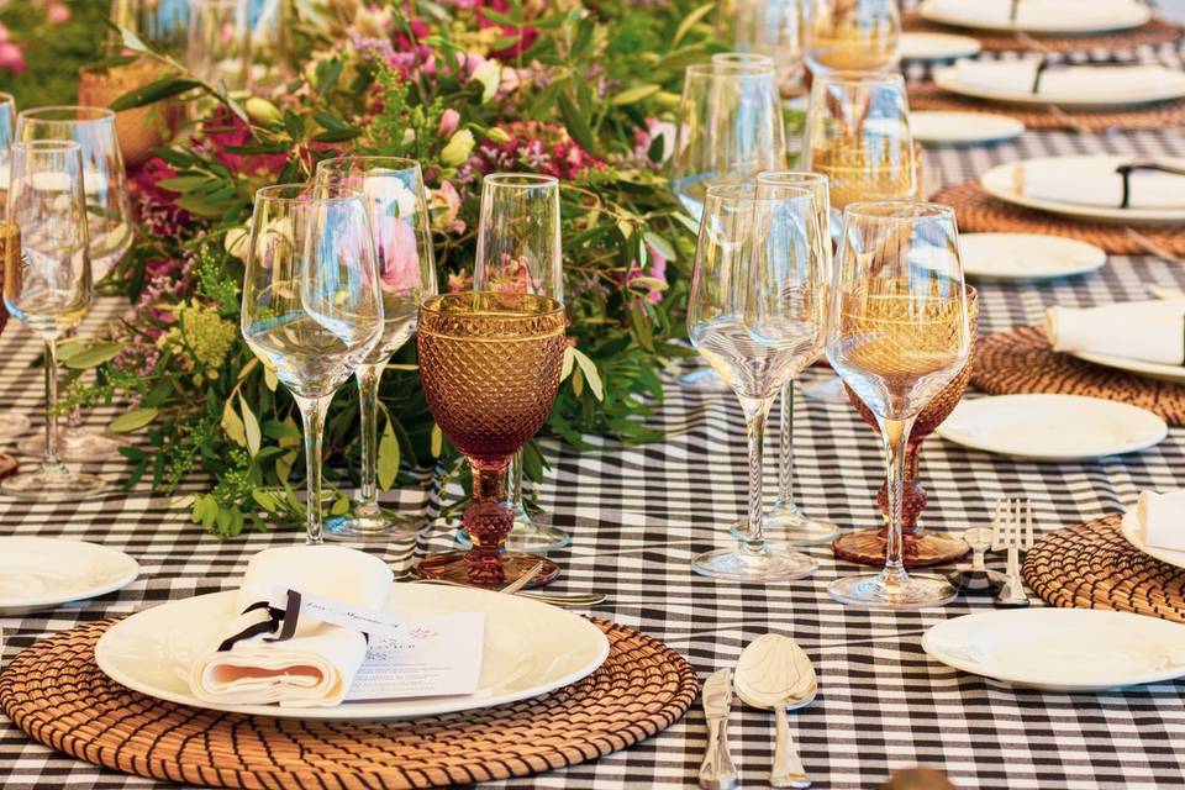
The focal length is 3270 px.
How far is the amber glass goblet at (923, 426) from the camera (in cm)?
197.4
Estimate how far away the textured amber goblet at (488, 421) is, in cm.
188.9
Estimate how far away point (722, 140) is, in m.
2.236
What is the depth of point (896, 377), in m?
1.828
